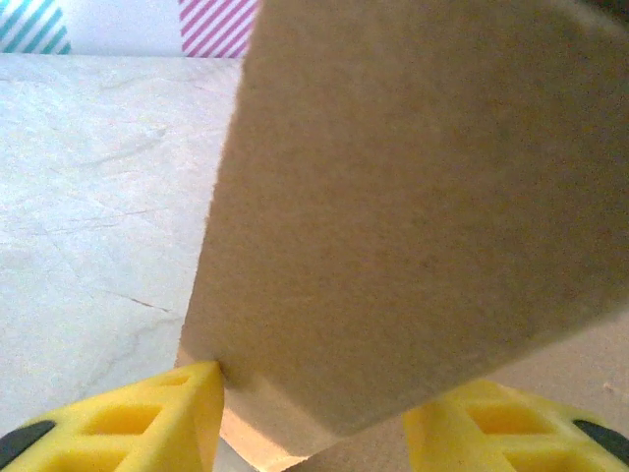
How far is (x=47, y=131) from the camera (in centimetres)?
23.9

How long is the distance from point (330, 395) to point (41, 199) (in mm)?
196

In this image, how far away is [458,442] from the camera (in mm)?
61

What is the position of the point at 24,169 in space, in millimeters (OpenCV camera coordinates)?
(-158, -38, 212)

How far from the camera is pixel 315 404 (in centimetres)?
8.2

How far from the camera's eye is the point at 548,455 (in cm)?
5.8

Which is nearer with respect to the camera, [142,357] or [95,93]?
[142,357]

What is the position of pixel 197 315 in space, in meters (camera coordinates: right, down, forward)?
(-0.025, 0.017, 0.085)

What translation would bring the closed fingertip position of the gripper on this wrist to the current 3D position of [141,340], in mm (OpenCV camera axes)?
(-69, 7, 63)

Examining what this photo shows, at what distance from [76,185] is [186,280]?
92mm

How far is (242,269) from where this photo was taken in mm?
67

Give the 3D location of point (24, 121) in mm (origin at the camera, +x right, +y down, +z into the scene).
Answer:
(-180, -73, 242)

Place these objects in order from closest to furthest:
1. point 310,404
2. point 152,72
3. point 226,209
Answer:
point 226,209 < point 310,404 < point 152,72

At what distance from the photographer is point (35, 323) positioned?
153mm

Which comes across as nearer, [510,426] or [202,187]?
[510,426]

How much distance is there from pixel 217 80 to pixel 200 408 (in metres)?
0.30

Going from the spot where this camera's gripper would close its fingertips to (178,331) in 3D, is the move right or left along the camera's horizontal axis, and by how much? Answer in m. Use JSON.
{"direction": "left", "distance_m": 0.055}

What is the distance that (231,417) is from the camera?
0.368ft

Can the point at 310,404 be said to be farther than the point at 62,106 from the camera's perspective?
No

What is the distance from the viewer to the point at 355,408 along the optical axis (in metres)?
0.07

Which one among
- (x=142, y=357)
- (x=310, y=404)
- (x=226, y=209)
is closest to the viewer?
(x=226, y=209)

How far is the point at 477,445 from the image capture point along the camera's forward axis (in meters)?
0.06

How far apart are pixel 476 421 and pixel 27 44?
0.39 m

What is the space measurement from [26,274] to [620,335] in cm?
29.1

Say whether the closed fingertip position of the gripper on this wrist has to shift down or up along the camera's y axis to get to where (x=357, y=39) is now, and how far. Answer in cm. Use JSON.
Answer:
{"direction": "up", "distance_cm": 5.3}

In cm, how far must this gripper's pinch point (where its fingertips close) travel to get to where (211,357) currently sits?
2.5

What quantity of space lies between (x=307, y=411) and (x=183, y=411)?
30 mm
